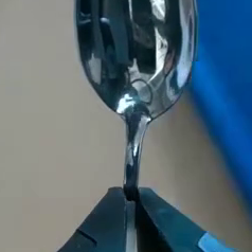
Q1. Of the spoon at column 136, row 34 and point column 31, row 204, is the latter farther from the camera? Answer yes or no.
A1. Yes

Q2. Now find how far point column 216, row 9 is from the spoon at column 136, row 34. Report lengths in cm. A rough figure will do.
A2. Approximately 18 cm

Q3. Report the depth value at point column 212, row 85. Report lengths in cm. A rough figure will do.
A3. Approximately 24 cm

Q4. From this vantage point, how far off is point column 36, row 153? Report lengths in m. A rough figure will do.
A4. Approximately 0.25 m

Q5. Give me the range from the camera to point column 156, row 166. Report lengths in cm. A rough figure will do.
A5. Approximately 23 cm

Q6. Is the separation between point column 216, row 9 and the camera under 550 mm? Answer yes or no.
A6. Yes

